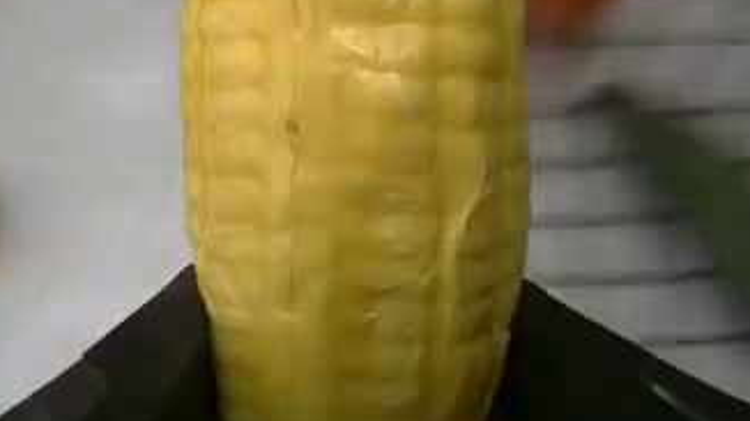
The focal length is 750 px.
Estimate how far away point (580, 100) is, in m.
0.33
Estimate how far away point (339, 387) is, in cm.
8.1
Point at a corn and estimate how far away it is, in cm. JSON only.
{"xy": [355, 97], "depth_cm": 7.6}
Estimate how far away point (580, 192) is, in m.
0.32
